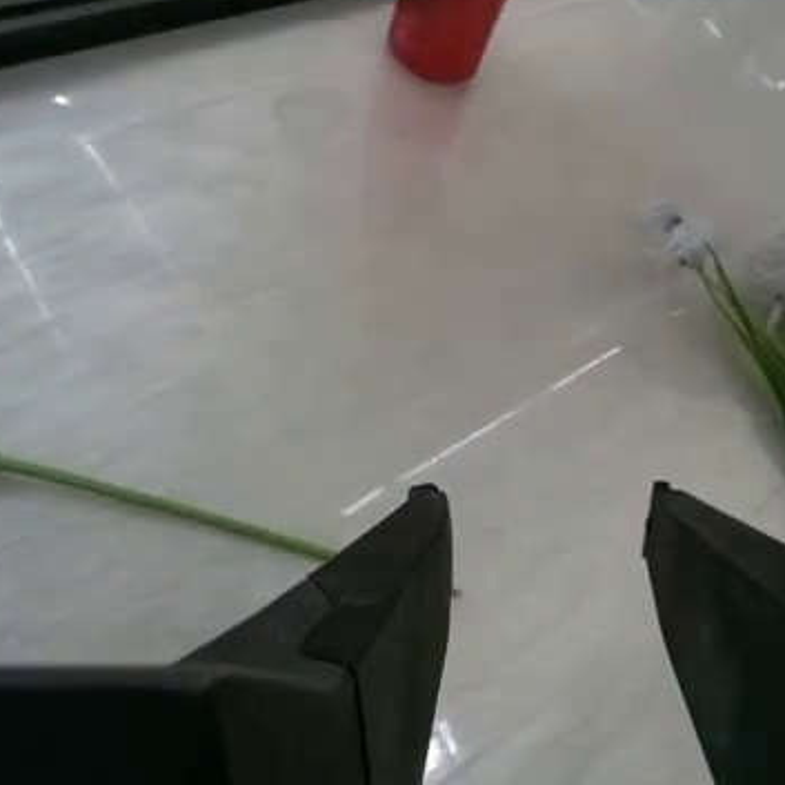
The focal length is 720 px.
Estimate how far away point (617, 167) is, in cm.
40.7
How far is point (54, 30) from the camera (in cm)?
31.5
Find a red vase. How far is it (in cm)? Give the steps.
Pixel: (441, 58)
Edge pixels: (390, 34), (490, 34)
Apparent size = 490 − 390 = 100 px
Physical size ≈ 5.3 cm
Depth = focal length × physical size / apparent size = 720 × 5.3 / 100 = 38.2 cm
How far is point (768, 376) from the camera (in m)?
0.376
